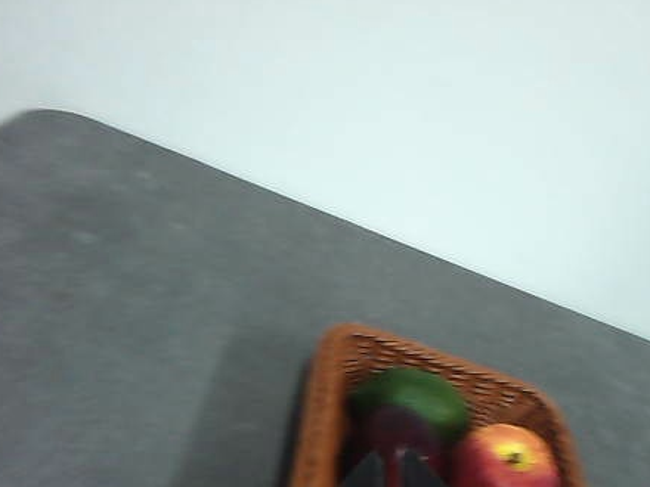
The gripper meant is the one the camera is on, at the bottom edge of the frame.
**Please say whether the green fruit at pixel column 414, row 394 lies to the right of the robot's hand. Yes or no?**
Yes.

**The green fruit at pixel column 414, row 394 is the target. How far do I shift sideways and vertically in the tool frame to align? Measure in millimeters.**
Right 14 mm / down 137 mm.

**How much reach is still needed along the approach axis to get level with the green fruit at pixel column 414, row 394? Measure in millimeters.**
295 mm.

